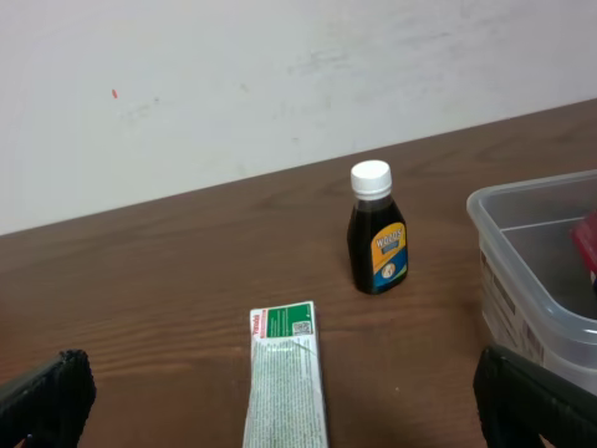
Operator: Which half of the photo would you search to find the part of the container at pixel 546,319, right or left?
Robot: right
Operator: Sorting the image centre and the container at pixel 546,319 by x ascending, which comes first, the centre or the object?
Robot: the centre
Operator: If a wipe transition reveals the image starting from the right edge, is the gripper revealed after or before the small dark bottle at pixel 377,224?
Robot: after
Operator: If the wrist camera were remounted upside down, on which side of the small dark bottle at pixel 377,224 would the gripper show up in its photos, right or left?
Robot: right
